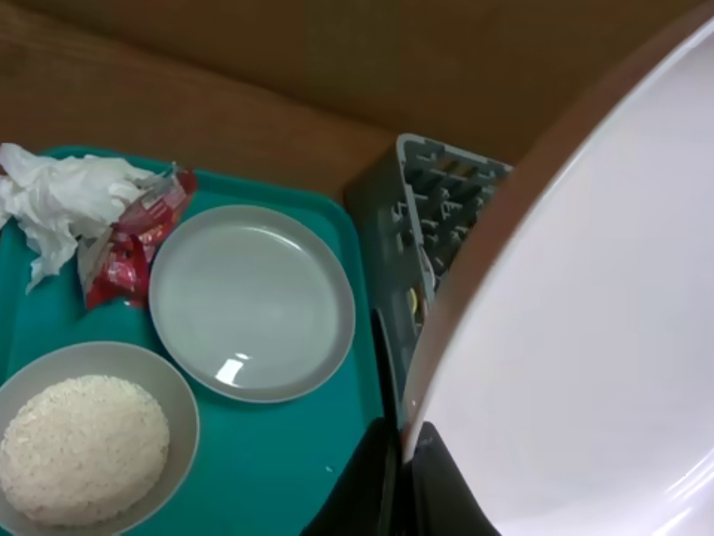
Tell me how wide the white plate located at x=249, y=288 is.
approx. 18.3 centimetres
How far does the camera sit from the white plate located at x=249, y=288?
approx. 44.6 centimetres
